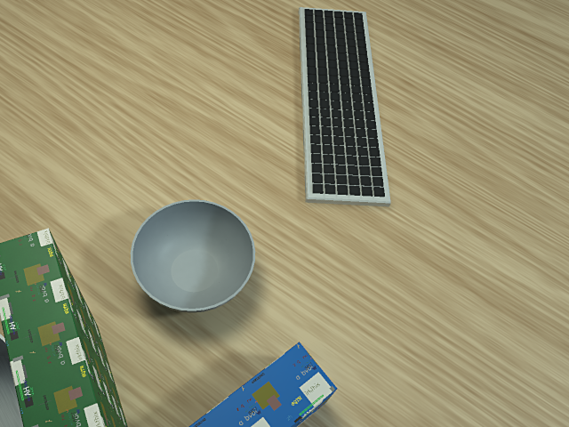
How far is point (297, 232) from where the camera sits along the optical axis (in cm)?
82.7

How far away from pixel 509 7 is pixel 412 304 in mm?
714

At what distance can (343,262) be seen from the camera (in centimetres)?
81.0

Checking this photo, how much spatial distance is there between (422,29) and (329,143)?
366 millimetres

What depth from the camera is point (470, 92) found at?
40.05 inches

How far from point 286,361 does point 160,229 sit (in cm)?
25.9

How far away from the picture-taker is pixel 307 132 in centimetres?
91.0

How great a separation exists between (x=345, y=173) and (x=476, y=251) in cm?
22.7

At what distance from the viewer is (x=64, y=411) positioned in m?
0.416

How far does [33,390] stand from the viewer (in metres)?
0.421

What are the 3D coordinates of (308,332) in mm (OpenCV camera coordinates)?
(33, 159, 750)

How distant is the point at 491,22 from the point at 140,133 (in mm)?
727

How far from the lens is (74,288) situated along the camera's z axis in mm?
550

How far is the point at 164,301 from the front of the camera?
71.6cm

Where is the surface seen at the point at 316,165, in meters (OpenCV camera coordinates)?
(0.049, -0.074, 0.873)

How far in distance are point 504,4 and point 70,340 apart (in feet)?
3.556

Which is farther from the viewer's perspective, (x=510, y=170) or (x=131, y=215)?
(x=510, y=170)

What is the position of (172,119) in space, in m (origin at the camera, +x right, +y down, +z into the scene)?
(-0.185, -0.154, 0.909)

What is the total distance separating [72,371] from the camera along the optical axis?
0.432m
